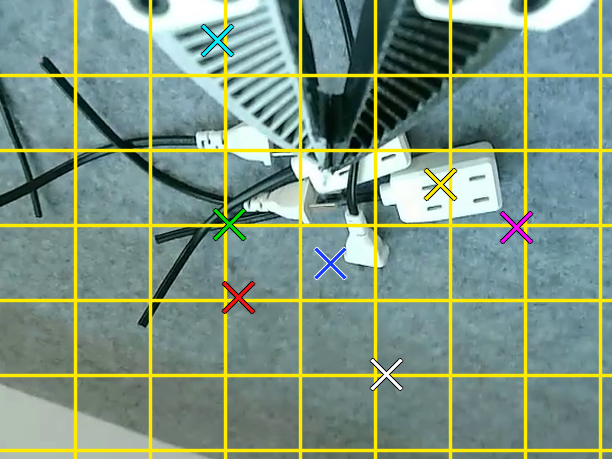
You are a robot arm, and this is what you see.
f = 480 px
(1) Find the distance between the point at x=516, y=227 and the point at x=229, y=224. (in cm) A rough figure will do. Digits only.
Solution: 16
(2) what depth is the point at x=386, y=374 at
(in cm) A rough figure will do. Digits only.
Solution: 34
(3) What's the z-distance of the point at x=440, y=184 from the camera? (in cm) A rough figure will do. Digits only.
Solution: 23
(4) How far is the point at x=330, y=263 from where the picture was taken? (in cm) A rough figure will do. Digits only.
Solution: 29
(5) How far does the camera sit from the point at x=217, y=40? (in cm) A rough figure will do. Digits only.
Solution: 9
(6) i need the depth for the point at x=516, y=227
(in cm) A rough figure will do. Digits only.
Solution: 26
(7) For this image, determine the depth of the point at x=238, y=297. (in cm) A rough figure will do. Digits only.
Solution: 31
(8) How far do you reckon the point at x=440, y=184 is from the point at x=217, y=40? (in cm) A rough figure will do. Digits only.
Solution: 16
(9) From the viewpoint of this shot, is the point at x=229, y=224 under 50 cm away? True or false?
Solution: true
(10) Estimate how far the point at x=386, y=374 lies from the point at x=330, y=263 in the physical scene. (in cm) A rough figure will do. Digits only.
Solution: 10
